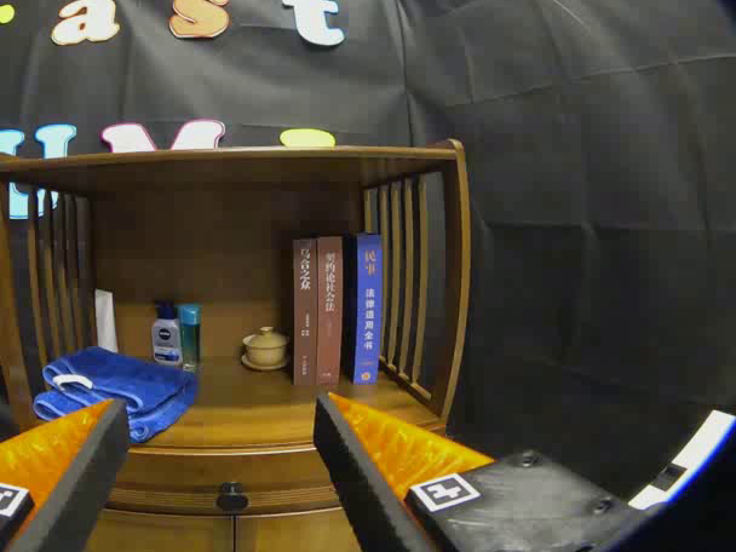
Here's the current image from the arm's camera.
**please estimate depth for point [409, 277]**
It's roughly 609mm from the lens.

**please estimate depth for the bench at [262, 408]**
It's roughly 524mm from the lens.

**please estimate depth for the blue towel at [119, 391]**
It's roughly 400mm from the lens.

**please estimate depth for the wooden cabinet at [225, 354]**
It's roughly 731mm from the lens.

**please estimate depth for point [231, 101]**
It's roughly 955mm from the lens.

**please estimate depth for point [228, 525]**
It's roughly 395mm from the lens.

